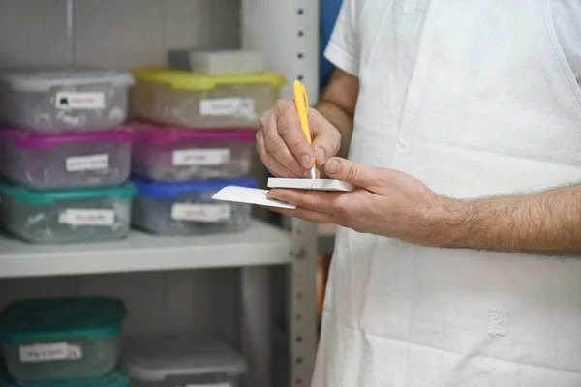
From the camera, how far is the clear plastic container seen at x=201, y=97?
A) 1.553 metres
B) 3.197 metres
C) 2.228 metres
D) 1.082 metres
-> C
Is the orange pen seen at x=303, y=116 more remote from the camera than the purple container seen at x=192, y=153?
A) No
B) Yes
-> A
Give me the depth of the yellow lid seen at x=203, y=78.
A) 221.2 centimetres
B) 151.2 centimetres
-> A
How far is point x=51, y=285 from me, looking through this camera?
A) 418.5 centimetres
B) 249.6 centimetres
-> B
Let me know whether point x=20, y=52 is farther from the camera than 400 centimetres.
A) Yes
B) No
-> B
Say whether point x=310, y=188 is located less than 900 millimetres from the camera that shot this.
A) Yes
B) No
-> B
